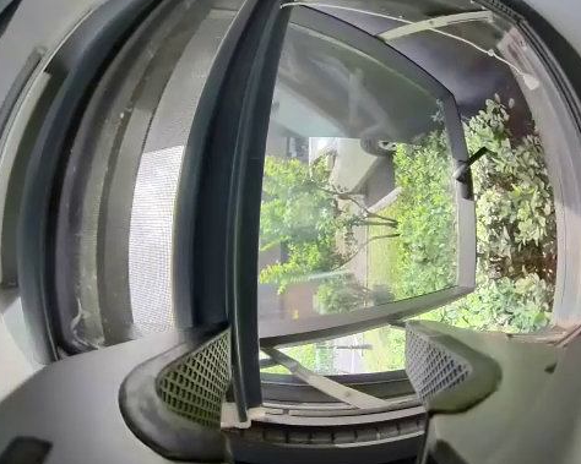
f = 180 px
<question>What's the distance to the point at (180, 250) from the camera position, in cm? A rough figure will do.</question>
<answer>Roughly 11 centimeters</answer>
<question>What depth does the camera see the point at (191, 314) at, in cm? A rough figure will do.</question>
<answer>Roughly 10 centimeters</answer>
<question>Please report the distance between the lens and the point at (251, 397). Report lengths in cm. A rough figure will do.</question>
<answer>Roughly 10 centimeters</answer>
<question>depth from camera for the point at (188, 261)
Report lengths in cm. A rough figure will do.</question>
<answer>Roughly 11 centimeters</answer>
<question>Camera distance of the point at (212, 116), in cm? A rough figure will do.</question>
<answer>Roughly 11 centimeters</answer>
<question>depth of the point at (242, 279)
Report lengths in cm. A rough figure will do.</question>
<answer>Roughly 11 centimeters</answer>
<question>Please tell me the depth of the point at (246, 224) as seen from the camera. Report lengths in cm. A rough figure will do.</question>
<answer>Roughly 11 centimeters</answer>
